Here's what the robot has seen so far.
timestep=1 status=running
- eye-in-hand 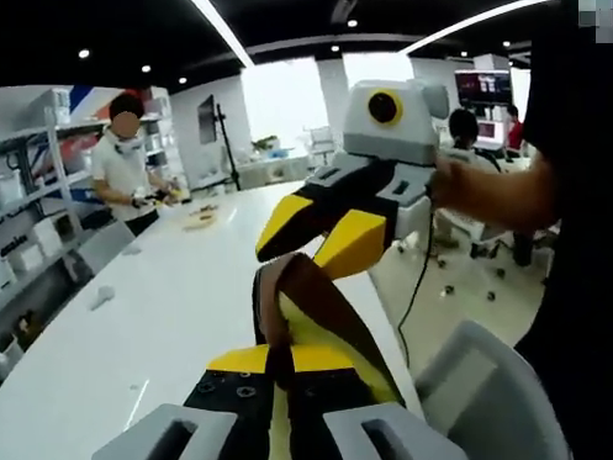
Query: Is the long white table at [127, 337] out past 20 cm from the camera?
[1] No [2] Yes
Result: [2] Yes
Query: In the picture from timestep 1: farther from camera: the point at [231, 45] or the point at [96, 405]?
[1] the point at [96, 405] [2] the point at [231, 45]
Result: [2] the point at [231, 45]
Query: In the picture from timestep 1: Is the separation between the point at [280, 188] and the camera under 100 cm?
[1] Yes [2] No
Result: [2] No
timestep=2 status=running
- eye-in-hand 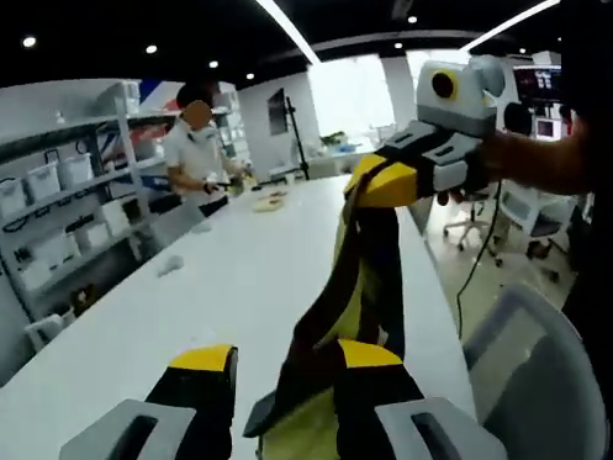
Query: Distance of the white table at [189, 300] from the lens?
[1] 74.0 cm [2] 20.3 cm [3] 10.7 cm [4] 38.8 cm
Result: [1] 74.0 cm
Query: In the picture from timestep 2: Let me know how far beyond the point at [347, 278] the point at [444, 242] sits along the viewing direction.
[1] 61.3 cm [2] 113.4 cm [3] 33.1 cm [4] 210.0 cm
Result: [4] 210.0 cm
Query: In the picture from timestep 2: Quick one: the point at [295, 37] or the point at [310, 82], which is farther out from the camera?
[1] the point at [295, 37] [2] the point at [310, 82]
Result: [2] the point at [310, 82]
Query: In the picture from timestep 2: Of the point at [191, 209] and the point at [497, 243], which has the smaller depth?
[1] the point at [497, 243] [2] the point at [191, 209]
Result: [2] the point at [191, 209]
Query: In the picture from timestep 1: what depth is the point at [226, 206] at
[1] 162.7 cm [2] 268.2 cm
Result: [1] 162.7 cm
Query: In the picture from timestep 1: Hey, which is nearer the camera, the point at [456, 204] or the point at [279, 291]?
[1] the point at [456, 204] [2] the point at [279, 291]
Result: [2] the point at [279, 291]
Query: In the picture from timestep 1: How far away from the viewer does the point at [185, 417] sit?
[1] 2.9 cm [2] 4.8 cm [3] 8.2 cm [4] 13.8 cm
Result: [2] 4.8 cm
